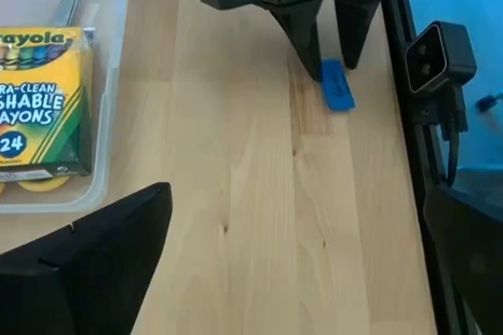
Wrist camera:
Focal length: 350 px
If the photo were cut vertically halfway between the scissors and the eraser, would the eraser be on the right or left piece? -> Right
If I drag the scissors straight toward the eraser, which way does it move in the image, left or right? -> Right
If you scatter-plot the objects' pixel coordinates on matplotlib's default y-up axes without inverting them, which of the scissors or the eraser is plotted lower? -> The scissors
